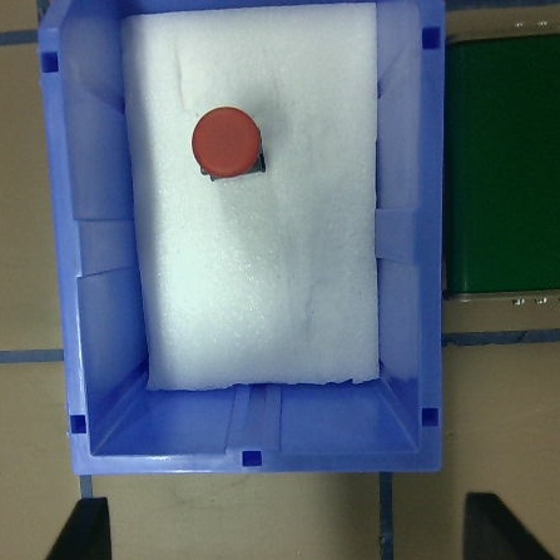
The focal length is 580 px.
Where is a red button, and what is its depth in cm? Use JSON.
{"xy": [227, 140], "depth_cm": 32.2}
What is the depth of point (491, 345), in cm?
43.6
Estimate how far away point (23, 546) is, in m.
0.480
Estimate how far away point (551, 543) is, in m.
0.452
